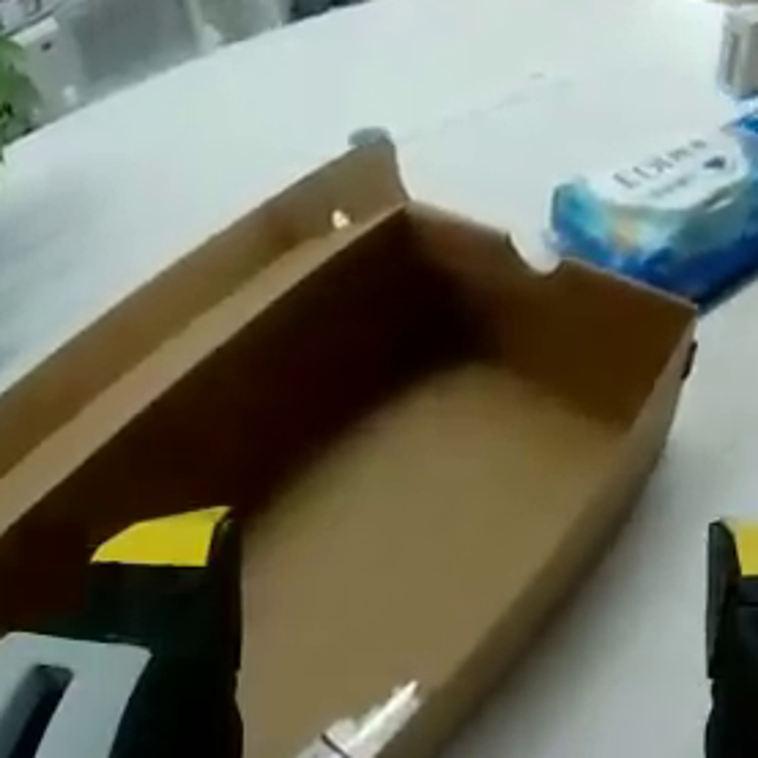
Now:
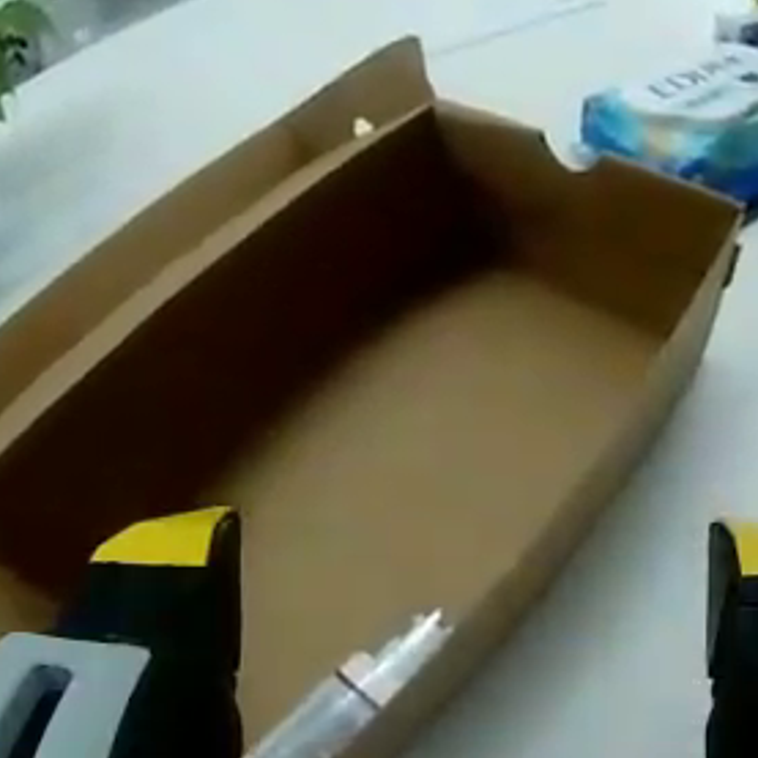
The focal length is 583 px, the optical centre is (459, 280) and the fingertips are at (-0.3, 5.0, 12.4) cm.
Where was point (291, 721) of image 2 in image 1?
out of view
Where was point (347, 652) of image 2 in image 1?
[331, 719]
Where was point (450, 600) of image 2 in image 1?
[424, 674]
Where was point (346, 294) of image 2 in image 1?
[327, 384]
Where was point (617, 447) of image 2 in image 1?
[581, 531]
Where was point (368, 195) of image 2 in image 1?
[348, 288]
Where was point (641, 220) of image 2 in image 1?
[602, 320]
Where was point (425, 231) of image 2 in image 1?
[401, 323]
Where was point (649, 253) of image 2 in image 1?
[610, 350]
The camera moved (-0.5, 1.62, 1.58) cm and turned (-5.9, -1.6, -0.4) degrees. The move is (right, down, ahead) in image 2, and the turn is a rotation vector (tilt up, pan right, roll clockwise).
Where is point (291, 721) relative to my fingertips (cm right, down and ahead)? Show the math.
In image 1: out of view, so can't triangulate
Estimated depth ≈ 14.4 cm
Right of the camera ≈ -5.5 cm
Down from the camera ≈ 14.4 cm
Offset = (right, down, depth) - fingertips = (-5.5, 14.4, 14.4) - (-0.3, 5.0, 12.4) = (-5.2, 9.4, 2.0) cm
Between the fingers? no
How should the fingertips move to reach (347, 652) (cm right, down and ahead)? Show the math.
In image 1: (331, 719)
Lens distortion: too large to triangulate
Estimated depth ≈ 17.8 cm
Right of the camera ≈ -4.1 cm
Down from the camera ≈ 13.5 cm
Offset = (right, down, depth) - fingertips = (-4.1, 13.5, 17.8) - (-0.3, 5.0, 12.4) = (-3.8, 8.5, 5.4) cm
Between the fingers? no
